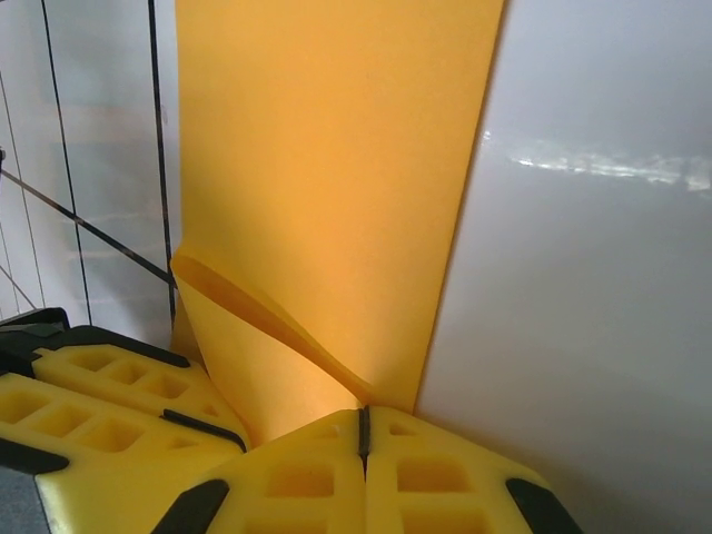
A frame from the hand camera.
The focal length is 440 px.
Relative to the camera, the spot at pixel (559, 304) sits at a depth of 6.5 centimeters.
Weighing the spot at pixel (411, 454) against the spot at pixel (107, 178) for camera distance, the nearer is the spot at pixel (411, 454).
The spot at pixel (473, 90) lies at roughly 6.7 centimeters from the camera.
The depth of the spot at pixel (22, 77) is 22.6 centimeters.
